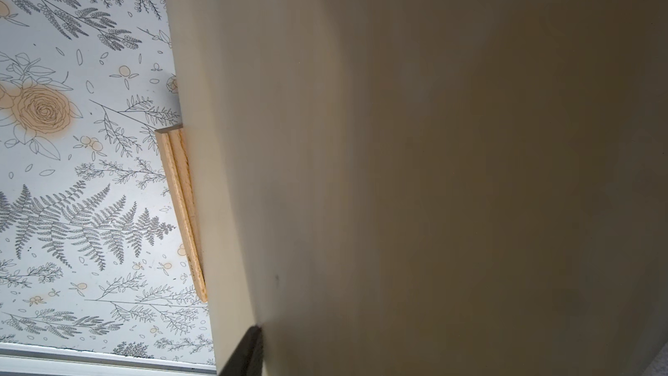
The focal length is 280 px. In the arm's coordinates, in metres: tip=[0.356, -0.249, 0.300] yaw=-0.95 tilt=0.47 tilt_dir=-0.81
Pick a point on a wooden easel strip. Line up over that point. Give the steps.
Wooden easel strip: pixel (170, 140)
Where the gripper would land: (207, 133)
Gap right in the picture ≈ -0.037 m
Gap up in the picture ≈ 0.013 m, ignoring height (the point only appears below the landing spot because of the viewpoint)
Picture right, in the arm's axes = (cos(yaw), sin(yaw)) = (cos(-0.95), sin(-0.95)) = (0.582, -0.813)
Picture up, in the arm's axes = (-sin(yaw), cos(yaw)) = (0.813, 0.582)
Move = gap right × picture right + gap up × picture up = -0.037 × (0.582, -0.813) + 0.013 × (0.813, 0.582) = (-0.011, 0.038) m
New position = tip + move = (0.356, -0.249) + (-0.011, 0.038) = (0.345, -0.211) m
Length of the move = √((-0.011)² + 0.038²) = 0.040 m
Lined up to begin with (within 0.02 m)? 0.040 ≥ 0.02, so no
